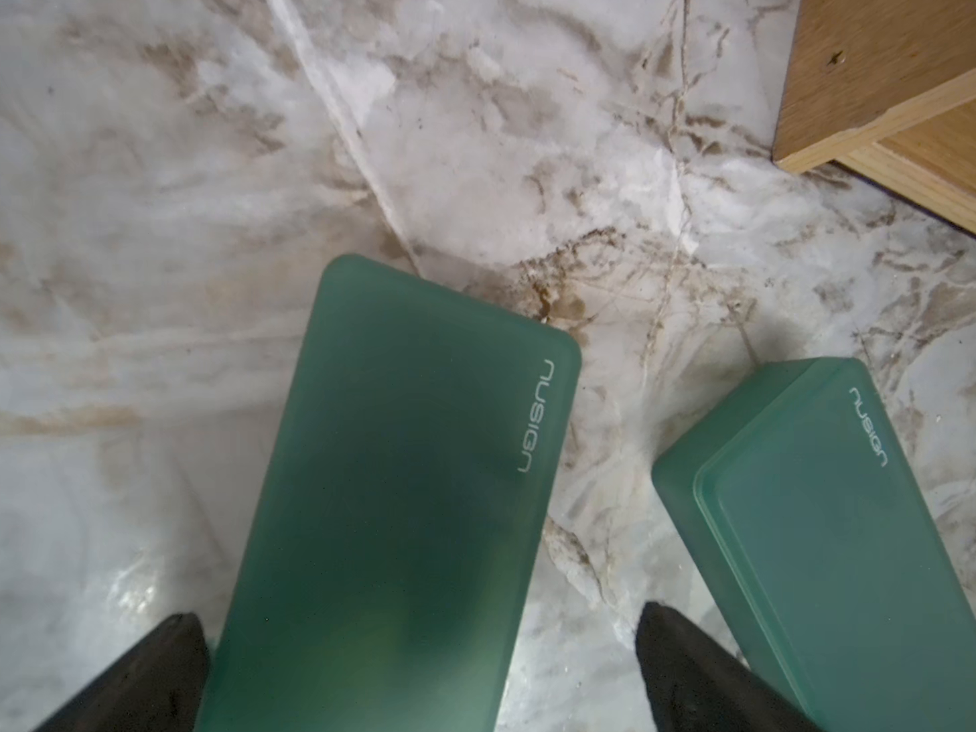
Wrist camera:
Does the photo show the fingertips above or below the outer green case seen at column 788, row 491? below
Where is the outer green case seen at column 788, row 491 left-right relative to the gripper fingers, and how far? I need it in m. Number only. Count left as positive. -0.109
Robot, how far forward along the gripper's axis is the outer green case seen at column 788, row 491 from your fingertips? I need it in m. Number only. 0.043
